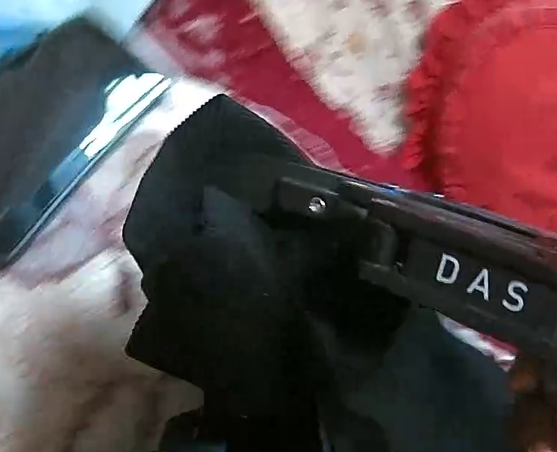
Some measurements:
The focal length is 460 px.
closer one? the spot at pixel column 81, row 283 / the spot at pixel column 412, row 64
the spot at pixel column 81, row 283
From this vantage point, how far off is the spot at pixel column 99, row 45 in centimetres?
24.3 cm
How far from the camera would you say the spot at pixel column 372, row 271 is in centimetres?
9.2 cm
Is the spot at pixel column 134, row 154 located more distant from the camera compared to the spot at pixel column 132, row 400? Return a boolean.
true
how far away is the spot at pixel column 42, row 161 from the camera in this shot
I need it in centimetres.
18.9 cm
How far are the spot at pixel column 99, row 45 and the spot at pixel column 134, row 154 from each other in centimetres?
7.8 cm
